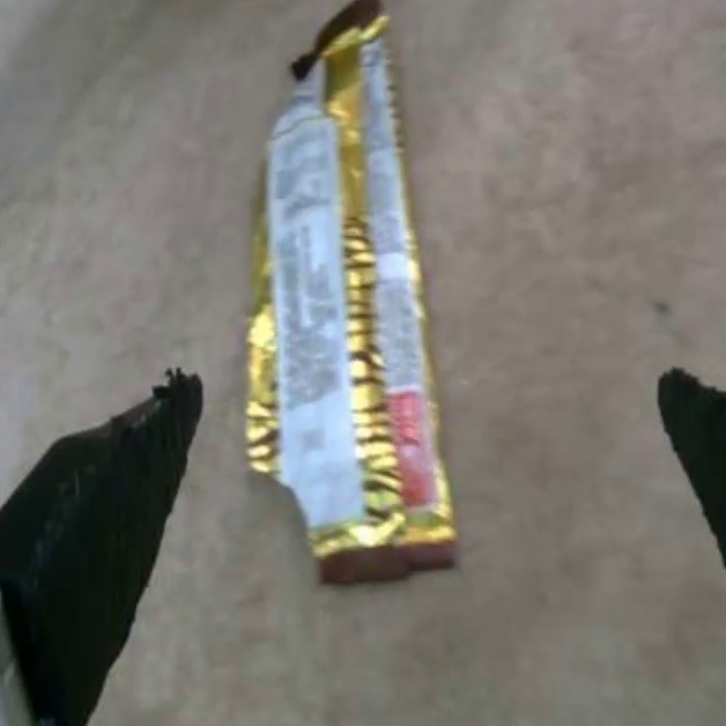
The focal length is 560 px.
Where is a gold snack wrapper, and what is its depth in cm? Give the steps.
Location: (347, 313)
Edge pixels: (254, 302), (422, 279)
Size in the image = √((422 − 254)² + (302 − 279)²) = 170 px
Physical size ≈ 7.3 cm
Depth = focal length × physical size ÷ size in the image = 560 × 7.3 ÷ 170 = 24.0 cm
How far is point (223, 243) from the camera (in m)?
0.277
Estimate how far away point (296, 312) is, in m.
0.233
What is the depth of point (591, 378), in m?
0.211
